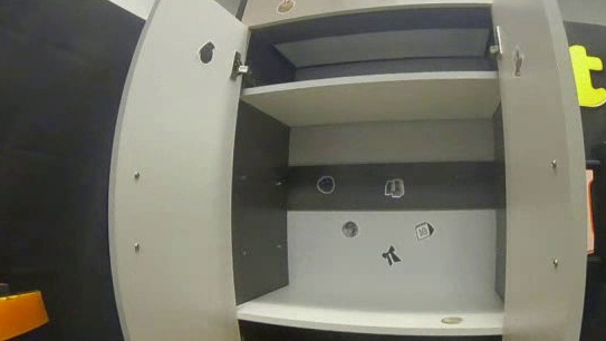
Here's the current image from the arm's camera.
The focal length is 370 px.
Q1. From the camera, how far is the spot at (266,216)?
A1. 0.689 m.

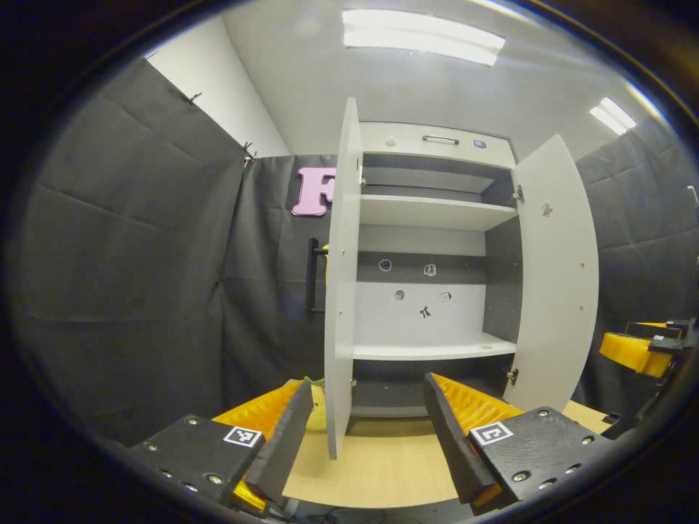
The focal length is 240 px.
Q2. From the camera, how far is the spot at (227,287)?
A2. 1.098 m.

